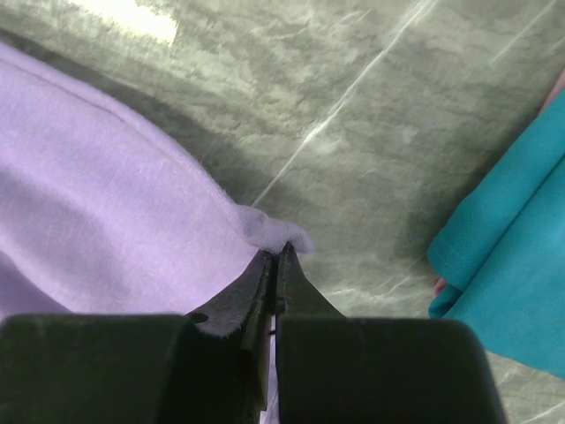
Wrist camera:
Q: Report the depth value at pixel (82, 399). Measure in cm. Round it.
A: Close to 3 centimetres.
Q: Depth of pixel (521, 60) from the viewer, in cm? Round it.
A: Maybe 16 centimetres.
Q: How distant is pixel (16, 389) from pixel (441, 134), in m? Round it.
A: Straight line: 0.18 metres.
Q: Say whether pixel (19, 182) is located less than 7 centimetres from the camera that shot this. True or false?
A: False
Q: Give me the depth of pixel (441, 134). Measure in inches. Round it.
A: It's about 7 inches away.
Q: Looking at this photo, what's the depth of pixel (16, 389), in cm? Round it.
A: Close to 3 centimetres.
